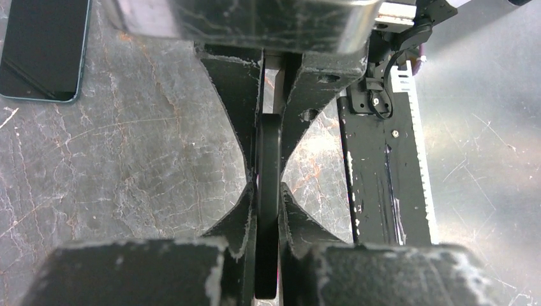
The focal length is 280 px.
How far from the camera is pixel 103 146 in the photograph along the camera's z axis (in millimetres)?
301

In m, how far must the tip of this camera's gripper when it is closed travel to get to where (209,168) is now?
0.193

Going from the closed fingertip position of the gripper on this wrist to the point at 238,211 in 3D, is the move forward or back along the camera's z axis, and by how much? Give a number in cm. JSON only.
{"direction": "back", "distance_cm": 4.8}

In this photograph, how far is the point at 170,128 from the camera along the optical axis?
322 millimetres

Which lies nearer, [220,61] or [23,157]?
[220,61]

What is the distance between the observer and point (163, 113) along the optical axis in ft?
1.056

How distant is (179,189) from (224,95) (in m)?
0.230

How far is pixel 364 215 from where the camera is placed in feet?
1.212

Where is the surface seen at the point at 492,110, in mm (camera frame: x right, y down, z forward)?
(360, -72, 452)

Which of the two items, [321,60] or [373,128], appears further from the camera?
[373,128]

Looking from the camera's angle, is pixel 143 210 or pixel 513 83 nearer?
pixel 143 210

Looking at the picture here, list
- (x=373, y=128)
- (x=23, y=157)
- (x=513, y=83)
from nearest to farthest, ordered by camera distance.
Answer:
(x=23, y=157) < (x=373, y=128) < (x=513, y=83)

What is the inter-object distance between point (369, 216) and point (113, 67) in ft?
1.205

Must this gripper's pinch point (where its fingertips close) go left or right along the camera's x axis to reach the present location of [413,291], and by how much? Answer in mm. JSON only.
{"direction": "right", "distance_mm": 18}

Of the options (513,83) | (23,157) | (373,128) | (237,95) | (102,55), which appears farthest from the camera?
(513,83)

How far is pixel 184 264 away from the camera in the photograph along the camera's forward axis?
33 mm

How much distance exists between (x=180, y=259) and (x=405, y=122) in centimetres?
42.6

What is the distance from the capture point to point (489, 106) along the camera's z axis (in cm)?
45.1

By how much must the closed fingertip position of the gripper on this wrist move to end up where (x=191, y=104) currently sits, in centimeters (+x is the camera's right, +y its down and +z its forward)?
(-9.9, -7.8, 18.2)

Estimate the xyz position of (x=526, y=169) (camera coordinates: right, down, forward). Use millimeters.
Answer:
(415, 26, 451)

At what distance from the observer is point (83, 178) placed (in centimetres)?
29.2

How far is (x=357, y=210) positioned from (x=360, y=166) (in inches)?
2.34

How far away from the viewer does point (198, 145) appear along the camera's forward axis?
0.327m

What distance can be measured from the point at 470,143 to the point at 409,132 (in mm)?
114

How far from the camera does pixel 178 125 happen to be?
32.4cm

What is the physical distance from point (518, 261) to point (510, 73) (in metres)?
0.312

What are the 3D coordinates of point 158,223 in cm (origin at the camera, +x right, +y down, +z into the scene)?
(-12.9, 7.7, 30.5)
